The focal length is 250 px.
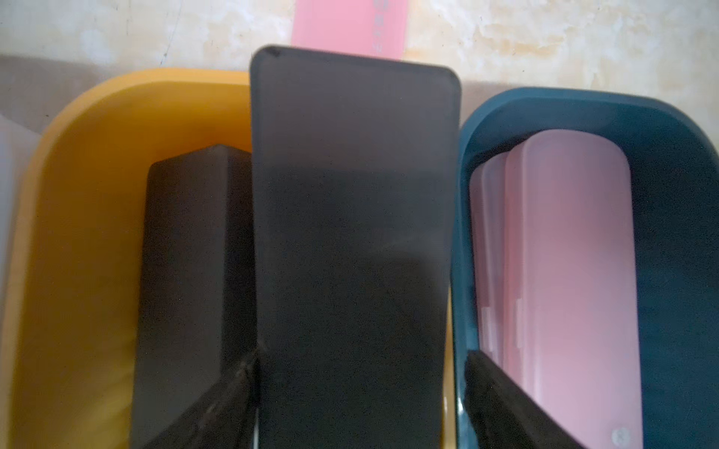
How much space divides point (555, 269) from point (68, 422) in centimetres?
23.8

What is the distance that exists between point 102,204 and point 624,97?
0.262 m

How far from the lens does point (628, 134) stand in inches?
5.95

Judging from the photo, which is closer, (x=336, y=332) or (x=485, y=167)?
(x=336, y=332)

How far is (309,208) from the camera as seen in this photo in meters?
0.081

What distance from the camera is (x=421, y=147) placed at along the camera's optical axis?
8.6 cm

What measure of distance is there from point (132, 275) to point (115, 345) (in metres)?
0.030

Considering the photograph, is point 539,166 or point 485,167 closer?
point 539,166

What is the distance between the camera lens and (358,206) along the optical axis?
8.4 centimetres

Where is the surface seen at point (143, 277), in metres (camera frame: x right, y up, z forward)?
(-0.113, -0.027, 0.130)

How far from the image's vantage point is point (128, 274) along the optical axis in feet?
0.413

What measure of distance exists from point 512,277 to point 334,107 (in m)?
0.143

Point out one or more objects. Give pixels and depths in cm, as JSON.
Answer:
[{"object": "black pencil case", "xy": [354, 233], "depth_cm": 8.4}, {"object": "yellow tub", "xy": [89, 195], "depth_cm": 10.7}]

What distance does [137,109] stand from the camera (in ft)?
0.348

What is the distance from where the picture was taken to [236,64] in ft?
0.565

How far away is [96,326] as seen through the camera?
0.110 meters

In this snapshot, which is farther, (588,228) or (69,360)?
(588,228)

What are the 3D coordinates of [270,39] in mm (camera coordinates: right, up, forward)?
(-65, 120, 177)
